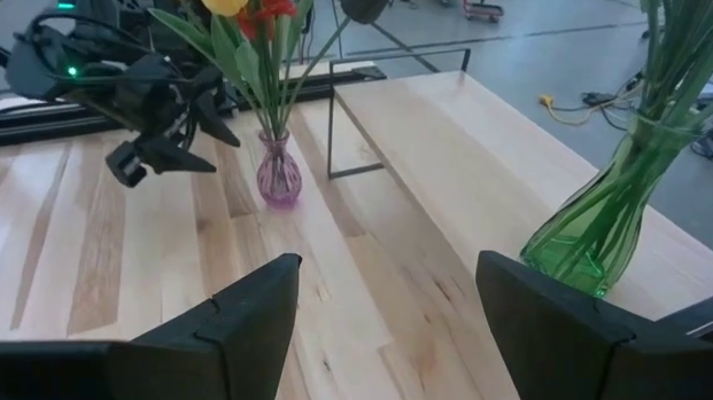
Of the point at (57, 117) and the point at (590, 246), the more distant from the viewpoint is the point at (57, 117).
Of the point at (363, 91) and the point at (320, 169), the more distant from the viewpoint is the point at (320, 169).
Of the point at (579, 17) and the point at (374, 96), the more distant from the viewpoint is the point at (579, 17).
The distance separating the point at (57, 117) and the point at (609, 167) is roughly 0.797 m.
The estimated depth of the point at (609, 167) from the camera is 0.217 m.
